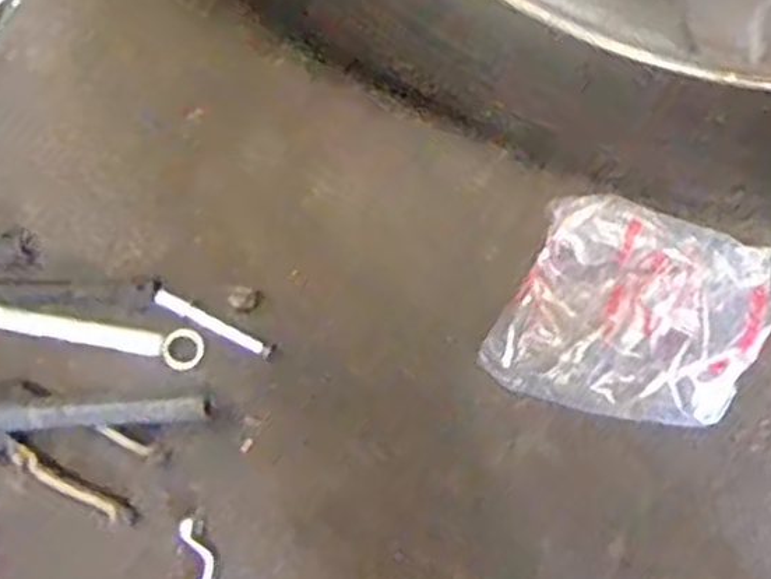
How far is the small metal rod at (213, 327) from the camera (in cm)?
68.0
